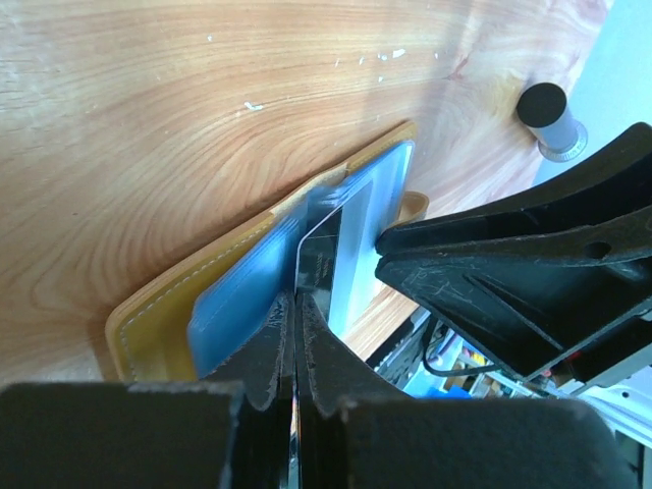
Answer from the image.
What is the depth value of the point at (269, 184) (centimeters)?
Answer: 13.5 cm
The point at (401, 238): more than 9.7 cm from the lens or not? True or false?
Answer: True
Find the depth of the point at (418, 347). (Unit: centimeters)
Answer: 47.8 cm
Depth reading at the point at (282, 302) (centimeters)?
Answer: 12.9 cm
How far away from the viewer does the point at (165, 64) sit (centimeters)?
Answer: 8.8 cm
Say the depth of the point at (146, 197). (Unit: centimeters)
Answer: 9.8 cm
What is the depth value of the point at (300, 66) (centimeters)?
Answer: 12.3 cm
